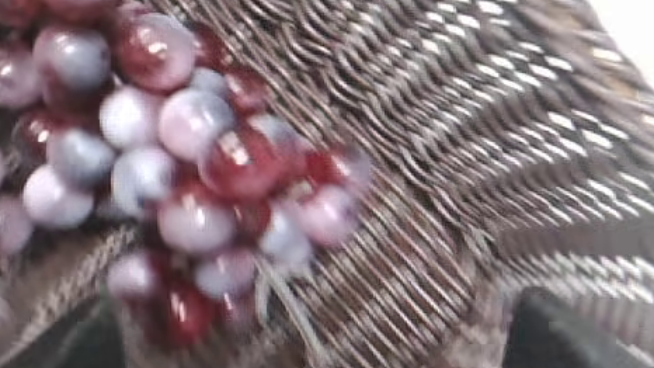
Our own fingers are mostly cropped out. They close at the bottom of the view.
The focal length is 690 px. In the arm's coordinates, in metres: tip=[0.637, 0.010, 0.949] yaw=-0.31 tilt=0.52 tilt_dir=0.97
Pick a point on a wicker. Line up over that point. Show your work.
Wicker: at (413, 27)
Going straight down, the gripper lands at: (277, 317)
Gap right in the image ≈ 0.034 m
Gap up in the image ≈ 0.076 m
Image right, in the arm's axes = (cos(yaw), sin(yaw)) = (cos(-0.31), sin(-0.31)) = (0.952, -0.305)
Image up, in the arm's axes = (-sin(yaw), cos(yaw)) = (0.305, 0.952)
Move = gap right * image right + gap up * image up = 0.034 * (0.952, -0.305) + 0.076 * (0.305, 0.952) = (0.056, 0.062) m
Target = tip + move = (0.637, 0.010) + (0.056, 0.062) = (0.693, 0.072) m
Distance to move = sqrt(0.056^2 + 0.062^2) = 0.084 m
Lined up already (within 0.02 m)? 0.084 >= 0.02, so no
